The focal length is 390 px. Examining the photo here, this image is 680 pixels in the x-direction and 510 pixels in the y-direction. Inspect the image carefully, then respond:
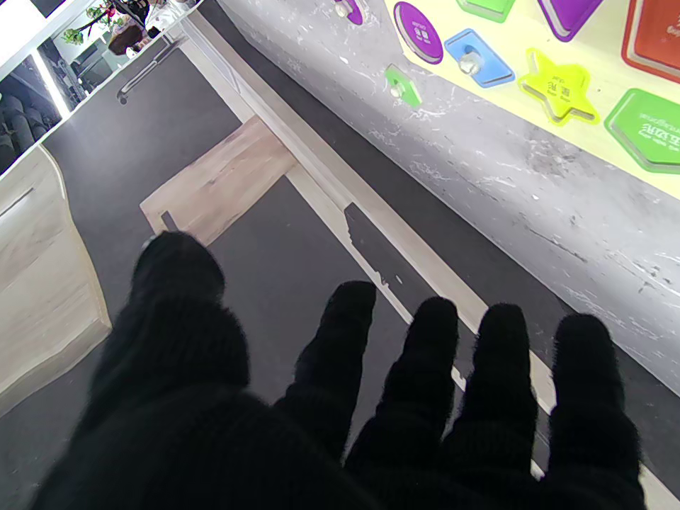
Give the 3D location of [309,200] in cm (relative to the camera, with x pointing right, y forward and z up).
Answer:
(-5.4, 69.1, 9.8)

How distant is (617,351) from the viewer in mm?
439

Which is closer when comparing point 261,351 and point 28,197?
point 261,351

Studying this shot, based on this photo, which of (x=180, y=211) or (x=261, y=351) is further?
(x=180, y=211)

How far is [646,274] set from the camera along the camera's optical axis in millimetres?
273

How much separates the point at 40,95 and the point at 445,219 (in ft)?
7.937

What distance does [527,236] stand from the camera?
41.2cm

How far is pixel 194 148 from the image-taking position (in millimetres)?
830

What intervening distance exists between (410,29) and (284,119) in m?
0.531

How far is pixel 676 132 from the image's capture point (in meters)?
0.159

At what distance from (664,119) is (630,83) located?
2.1cm

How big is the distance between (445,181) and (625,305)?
24.2cm

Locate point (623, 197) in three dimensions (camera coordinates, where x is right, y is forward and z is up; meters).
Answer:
(0.172, 0.227, 0.034)

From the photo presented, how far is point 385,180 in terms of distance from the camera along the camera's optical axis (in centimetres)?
64.2

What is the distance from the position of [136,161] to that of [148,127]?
0.288 feet

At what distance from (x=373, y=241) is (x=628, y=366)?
366 millimetres

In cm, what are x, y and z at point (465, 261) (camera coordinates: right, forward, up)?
(18.0, 55.1, -0.9)

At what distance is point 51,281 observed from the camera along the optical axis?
0.846 m

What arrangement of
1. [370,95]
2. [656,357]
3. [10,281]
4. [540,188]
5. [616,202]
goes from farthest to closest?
[10,281]
[370,95]
[656,357]
[540,188]
[616,202]

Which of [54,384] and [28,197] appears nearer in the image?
[54,384]

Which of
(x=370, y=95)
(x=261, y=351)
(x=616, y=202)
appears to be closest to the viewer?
(x=616, y=202)

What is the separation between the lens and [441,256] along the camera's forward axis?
22.37 inches

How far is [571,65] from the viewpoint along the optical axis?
0.178m
